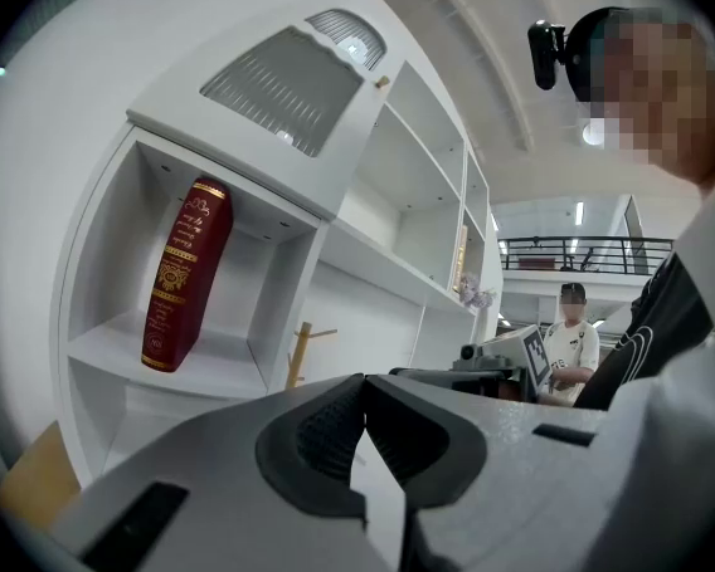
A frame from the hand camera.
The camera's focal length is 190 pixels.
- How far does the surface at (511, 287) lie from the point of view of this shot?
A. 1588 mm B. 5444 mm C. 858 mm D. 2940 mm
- D. 2940 mm
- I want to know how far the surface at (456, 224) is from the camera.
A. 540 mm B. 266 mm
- A. 540 mm
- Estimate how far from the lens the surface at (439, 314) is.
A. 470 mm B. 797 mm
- B. 797 mm
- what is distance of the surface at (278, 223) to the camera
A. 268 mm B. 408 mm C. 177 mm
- A. 268 mm
